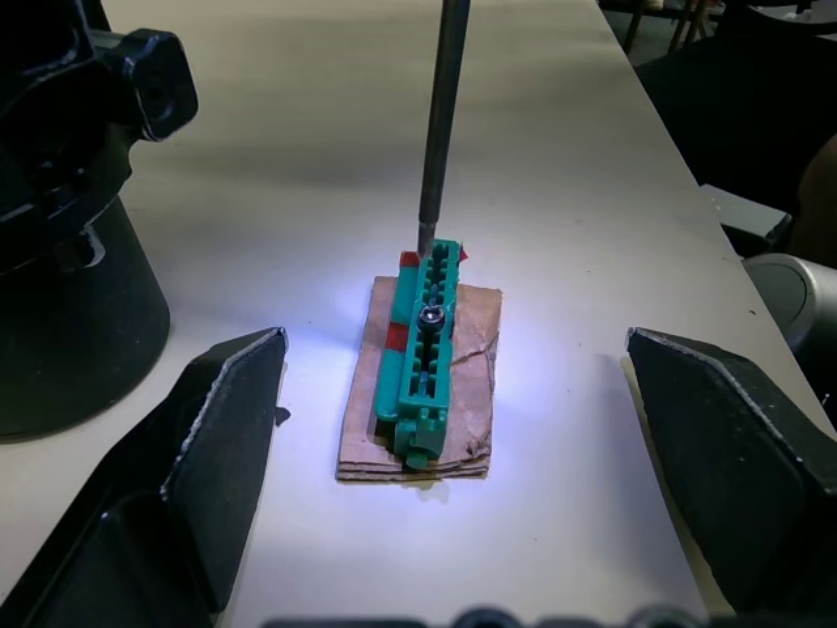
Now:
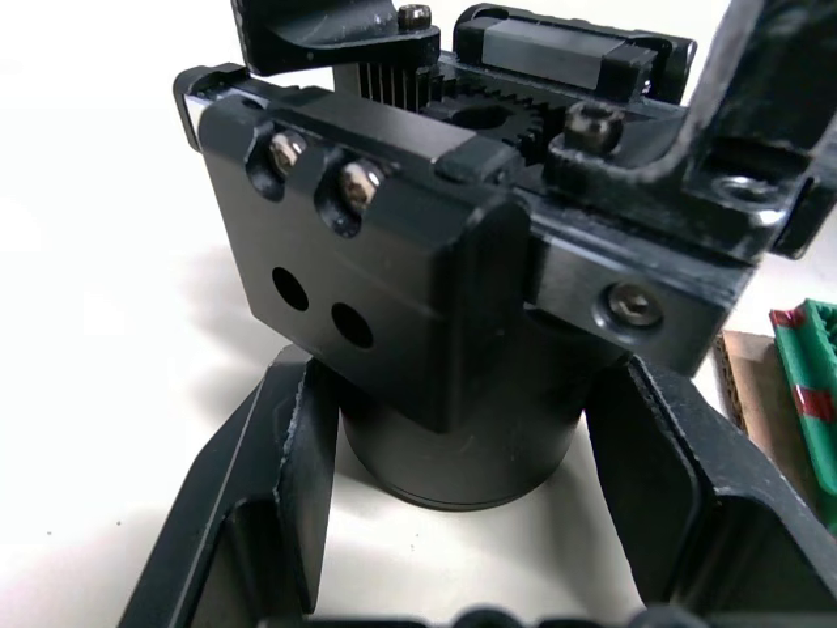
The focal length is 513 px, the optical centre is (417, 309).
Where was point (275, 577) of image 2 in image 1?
on the gripper
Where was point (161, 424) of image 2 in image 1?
out of view
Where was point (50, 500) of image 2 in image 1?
out of view
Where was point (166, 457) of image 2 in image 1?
out of view
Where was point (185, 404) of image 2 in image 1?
out of view
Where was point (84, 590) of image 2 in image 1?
out of view
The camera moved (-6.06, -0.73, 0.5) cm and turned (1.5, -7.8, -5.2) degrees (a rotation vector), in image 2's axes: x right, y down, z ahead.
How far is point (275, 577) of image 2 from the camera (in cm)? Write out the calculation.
Same point in image 1: it moves with the camera, so can't triangulate
Depth by eye: about 6.2 cm
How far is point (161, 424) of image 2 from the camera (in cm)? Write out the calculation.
Same point in image 1: out of view, so can't triangulate
Depth by eye: about 9.9 cm
